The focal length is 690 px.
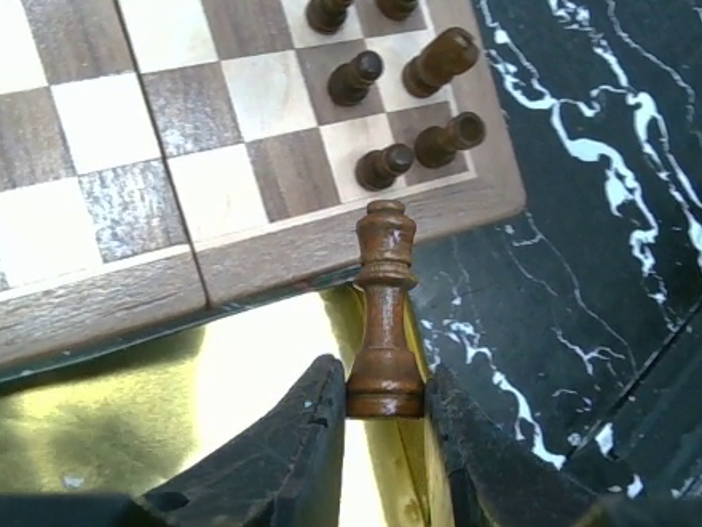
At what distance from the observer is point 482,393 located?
1.012 feet

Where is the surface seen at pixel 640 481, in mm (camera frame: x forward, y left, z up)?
(335, -146, -110)

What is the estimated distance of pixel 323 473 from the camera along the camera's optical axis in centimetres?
8.5

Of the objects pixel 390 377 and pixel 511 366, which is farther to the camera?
pixel 511 366

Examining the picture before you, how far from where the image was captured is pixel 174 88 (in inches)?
9.82

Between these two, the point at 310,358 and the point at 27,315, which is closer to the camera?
the point at 27,315

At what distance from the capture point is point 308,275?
0.26 metres

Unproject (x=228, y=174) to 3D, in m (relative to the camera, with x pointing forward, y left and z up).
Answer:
(0.253, 0.043, 0.032)

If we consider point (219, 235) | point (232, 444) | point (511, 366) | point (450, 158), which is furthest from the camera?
point (511, 366)

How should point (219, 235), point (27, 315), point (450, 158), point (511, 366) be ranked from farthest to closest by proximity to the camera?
1. point (511, 366)
2. point (450, 158)
3. point (219, 235)
4. point (27, 315)

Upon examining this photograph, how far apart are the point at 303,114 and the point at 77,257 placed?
0.316ft

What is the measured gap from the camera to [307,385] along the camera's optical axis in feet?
0.41

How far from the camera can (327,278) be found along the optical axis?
0.866 feet

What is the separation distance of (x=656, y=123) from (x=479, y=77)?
12.6 centimetres

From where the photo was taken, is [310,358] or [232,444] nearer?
[232,444]

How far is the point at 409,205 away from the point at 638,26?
0.19 meters

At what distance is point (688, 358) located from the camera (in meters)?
0.35

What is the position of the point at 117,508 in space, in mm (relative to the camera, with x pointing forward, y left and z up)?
(34, 11, -12)

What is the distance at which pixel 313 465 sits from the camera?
0.09m

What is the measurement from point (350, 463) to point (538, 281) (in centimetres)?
12.5

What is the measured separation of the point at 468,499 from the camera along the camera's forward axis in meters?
0.07

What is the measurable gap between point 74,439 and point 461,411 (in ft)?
0.60

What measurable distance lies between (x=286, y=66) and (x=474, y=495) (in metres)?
0.22
